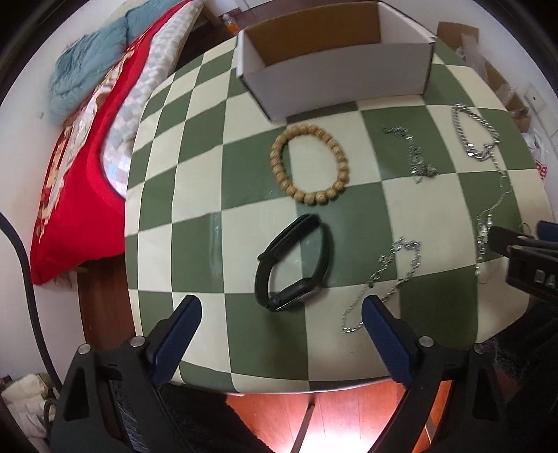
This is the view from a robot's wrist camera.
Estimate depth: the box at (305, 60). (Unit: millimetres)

I'd say 130 millimetres.

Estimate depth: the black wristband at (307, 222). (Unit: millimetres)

I'd say 164 millimetres.

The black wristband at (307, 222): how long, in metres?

0.077 metres end to end.

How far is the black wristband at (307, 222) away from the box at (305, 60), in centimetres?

About 13.7 centimetres, straight-line.

